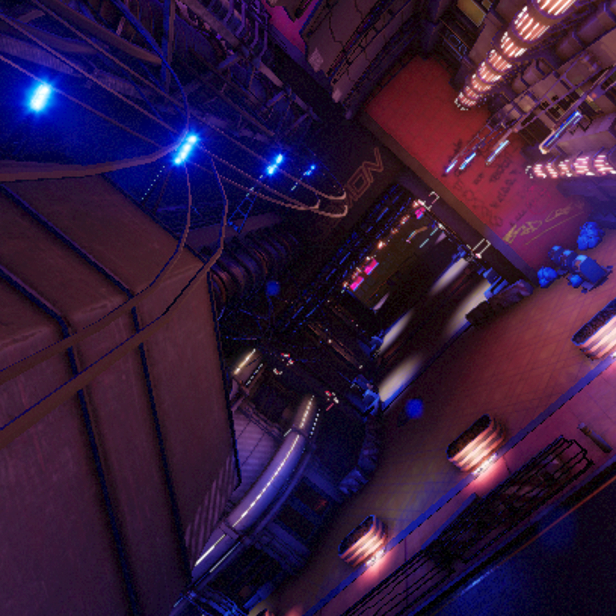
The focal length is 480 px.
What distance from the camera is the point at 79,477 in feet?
18.0

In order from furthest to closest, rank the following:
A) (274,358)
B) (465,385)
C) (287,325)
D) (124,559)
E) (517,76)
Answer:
(287,325)
(274,358)
(465,385)
(517,76)
(124,559)

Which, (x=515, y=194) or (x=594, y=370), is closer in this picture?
(x=594, y=370)

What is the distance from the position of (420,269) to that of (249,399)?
36.2m

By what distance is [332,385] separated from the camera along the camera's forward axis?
3265cm

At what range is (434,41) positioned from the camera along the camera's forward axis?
21109 mm

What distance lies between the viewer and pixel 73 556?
5266 millimetres

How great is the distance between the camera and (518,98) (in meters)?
17.8

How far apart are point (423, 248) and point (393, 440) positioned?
47713 millimetres

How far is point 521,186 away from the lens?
77.7 ft

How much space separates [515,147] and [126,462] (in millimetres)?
23155

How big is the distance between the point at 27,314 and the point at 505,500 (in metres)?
12.9

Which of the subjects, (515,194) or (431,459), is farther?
(515,194)

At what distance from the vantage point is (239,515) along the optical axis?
2282cm

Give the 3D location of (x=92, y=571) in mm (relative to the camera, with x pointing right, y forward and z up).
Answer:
(-2484, 5560, -3082)

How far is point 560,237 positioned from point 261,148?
54.3 ft

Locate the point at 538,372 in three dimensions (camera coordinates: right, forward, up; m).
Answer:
(9.09, 18.38, -2.58)

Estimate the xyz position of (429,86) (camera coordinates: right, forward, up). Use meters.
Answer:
(5.85, 23.39, 10.37)

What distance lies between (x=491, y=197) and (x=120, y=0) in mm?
20176

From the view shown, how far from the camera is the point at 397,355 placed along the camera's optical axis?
124 ft

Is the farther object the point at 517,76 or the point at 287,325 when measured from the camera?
the point at 287,325

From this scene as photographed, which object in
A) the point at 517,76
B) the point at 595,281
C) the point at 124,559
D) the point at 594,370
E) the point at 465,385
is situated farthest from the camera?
the point at 465,385

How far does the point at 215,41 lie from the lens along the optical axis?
1262cm
